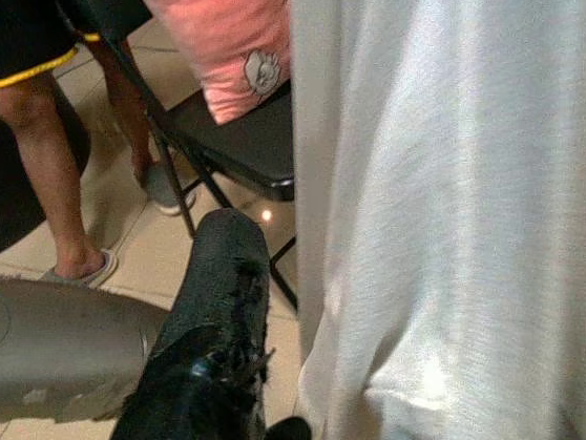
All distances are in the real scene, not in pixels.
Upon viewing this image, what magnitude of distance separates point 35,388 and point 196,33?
22.16 inches

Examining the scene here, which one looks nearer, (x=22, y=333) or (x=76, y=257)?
(x=22, y=333)

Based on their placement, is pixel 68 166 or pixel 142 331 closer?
pixel 142 331

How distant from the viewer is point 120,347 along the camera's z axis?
12.03 inches

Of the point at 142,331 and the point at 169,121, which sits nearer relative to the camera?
the point at 142,331

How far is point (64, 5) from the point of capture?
841 mm

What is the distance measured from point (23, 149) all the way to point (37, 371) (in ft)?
2.665

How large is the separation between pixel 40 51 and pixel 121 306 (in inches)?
28.91

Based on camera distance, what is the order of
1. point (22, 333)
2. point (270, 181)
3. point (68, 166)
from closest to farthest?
point (22, 333), point (270, 181), point (68, 166)

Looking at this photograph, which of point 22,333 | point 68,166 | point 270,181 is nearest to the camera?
point 22,333

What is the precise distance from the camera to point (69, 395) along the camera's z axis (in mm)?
279

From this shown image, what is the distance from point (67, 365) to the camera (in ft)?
0.902

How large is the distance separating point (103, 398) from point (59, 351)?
0.174 ft

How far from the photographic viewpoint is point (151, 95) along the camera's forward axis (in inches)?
27.96

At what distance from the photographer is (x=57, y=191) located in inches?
37.07

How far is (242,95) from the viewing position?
2.449 ft

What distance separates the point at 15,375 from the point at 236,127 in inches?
22.28

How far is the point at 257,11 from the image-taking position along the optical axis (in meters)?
0.681

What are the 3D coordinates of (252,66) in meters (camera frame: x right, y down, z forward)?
(-0.070, -0.267, 0.726)

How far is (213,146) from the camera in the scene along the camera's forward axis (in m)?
0.725

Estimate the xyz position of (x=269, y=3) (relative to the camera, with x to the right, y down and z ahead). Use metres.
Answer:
(-0.039, -0.360, 0.691)

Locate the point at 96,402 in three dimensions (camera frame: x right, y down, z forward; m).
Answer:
(-0.139, 0.128, 0.299)

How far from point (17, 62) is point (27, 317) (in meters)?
0.755
